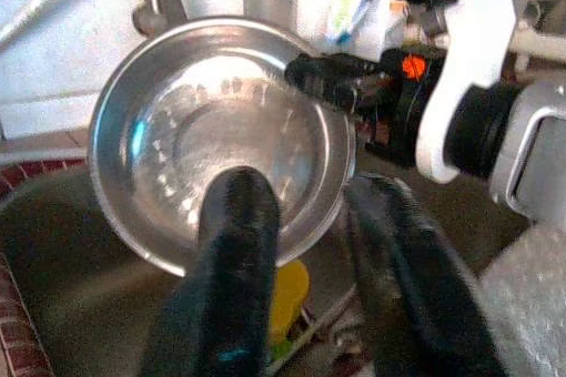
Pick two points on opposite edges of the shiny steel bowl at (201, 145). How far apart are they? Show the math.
True size ≈ 14.5 cm
Opposite edges: (90, 157), (352, 130)
Size in pixels = √((352 - 90)² + (157 - 130)²) = 263 px
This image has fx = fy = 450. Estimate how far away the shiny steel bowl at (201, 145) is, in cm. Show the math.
Distance = focal length · true size / size in pixels = 450 · 14.5 / 263 = 24.8 cm
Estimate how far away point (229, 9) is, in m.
0.558
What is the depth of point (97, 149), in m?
0.248
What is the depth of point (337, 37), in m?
0.600
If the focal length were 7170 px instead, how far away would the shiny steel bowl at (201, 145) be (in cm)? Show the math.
Distance = focal length · true size / size in pixels = 7170 · 14.5 / 263 = 395.3 cm
